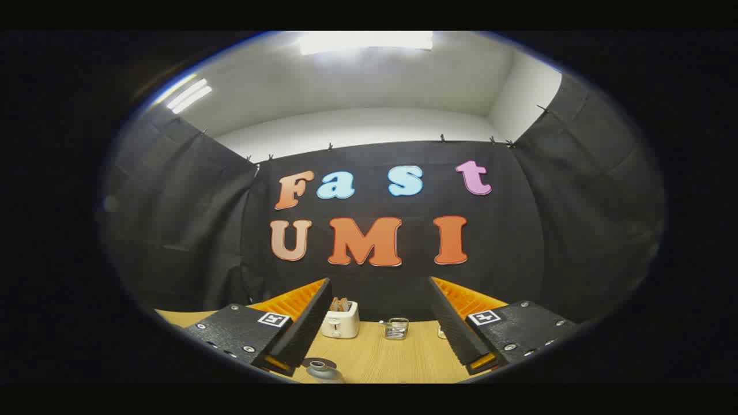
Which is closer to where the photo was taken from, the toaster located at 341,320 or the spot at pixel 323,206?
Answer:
The toaster located at 341,320
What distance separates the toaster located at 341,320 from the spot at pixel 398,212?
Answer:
~63 cm
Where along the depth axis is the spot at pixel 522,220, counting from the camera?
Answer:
~81 cm
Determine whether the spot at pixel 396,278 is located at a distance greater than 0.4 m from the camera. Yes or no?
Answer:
Yes
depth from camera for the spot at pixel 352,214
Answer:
~94 cm
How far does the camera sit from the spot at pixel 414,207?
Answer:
~91 cm
